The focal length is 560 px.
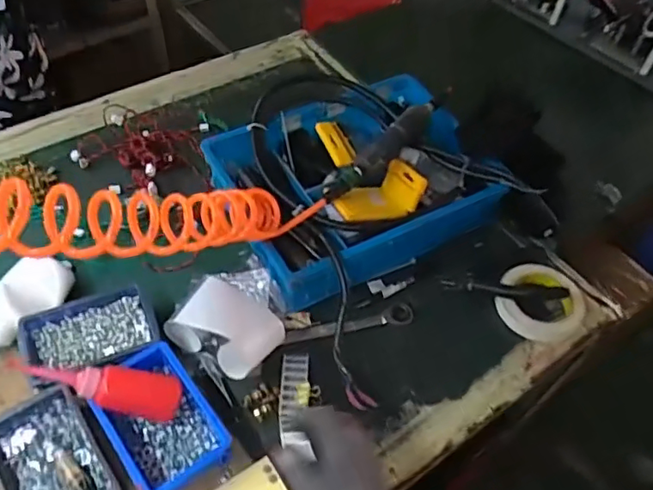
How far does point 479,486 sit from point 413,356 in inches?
25.33

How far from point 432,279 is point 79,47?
60.29 inches

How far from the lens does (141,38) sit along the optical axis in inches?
73.86

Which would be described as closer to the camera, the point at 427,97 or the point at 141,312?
the point at 141,312

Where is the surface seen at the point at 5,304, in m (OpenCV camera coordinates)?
(-0.379, 0.071, 0.667)

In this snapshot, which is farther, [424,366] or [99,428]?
[424,366]

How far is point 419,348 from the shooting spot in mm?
710

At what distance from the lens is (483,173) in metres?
0.800

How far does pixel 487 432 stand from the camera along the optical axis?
1183 mm

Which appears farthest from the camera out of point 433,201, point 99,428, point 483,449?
point 483,449

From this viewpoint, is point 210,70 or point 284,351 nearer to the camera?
point 284,351

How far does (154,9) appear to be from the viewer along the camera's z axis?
1829 mm

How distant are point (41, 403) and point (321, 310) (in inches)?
13.23

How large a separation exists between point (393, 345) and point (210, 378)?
22.9cm

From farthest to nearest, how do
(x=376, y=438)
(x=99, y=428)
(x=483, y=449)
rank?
(x=483, y=449) → (x=376, y=438) → (x=99, y=428)

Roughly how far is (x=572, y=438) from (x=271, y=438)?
0.988m

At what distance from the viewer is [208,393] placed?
0.667 m

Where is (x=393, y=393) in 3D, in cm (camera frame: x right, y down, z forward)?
(8.0, 17.9, 68.1)

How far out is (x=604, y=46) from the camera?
1174mm

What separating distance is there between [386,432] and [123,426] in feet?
0.958

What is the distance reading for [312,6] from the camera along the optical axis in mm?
1941

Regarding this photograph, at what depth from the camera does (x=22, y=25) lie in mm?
1095

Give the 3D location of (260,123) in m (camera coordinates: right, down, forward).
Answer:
(-0.095, -0.176, 0.815)
